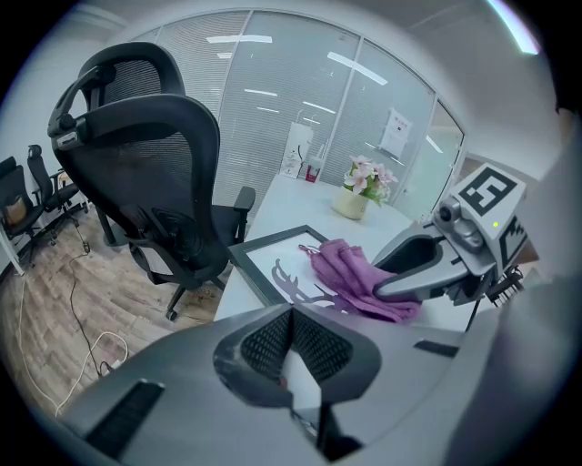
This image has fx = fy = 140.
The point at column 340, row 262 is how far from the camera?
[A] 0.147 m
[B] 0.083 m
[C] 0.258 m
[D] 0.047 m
[A] 0.147 m
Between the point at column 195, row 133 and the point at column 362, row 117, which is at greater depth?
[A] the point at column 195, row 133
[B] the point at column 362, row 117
[B] the point at column 362, row 117
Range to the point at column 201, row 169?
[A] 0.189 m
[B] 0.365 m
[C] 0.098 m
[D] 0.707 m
[A] 0.189 m
